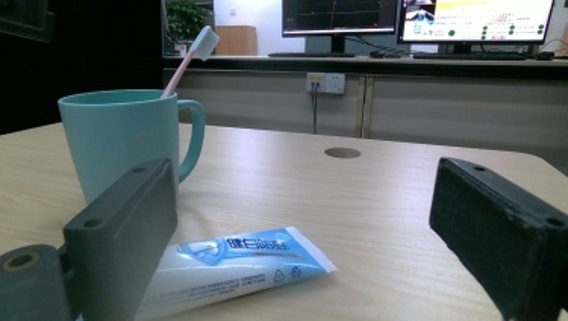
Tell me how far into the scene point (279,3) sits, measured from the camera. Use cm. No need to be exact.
259 cm or so.
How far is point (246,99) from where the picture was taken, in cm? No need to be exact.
About 161 cm.
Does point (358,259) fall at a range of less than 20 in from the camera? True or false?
True
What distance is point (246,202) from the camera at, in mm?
309 mm from the camera.
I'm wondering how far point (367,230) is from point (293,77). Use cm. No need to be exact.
About 132 cm apart.
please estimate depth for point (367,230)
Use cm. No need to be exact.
Looks like 26 cm.
